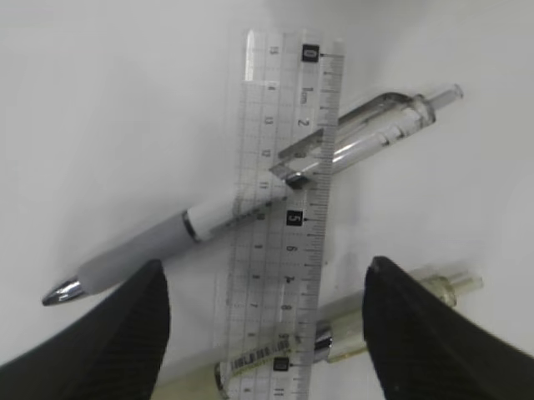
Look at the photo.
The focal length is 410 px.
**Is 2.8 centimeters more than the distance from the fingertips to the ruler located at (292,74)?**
no

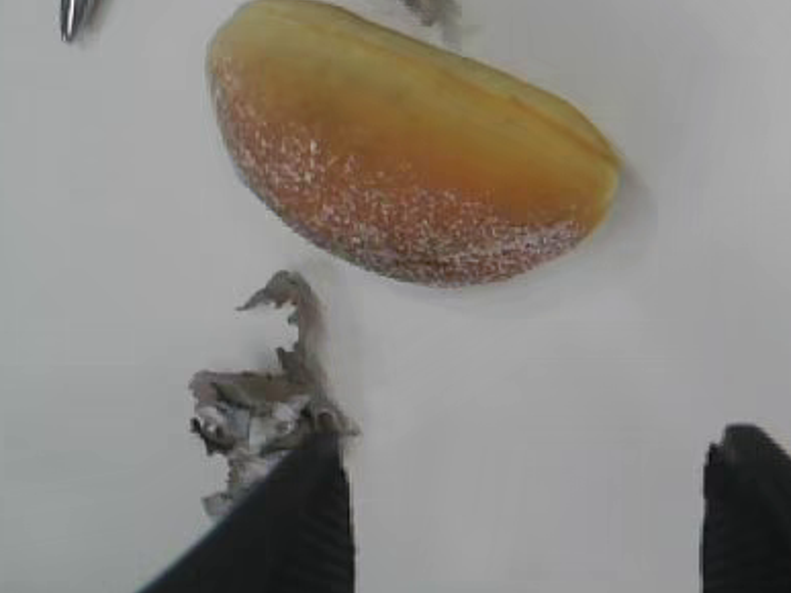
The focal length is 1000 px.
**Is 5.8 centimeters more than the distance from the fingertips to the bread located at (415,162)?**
no

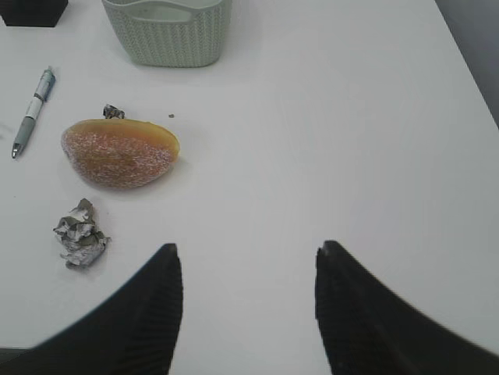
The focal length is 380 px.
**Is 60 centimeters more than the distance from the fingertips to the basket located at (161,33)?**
yes

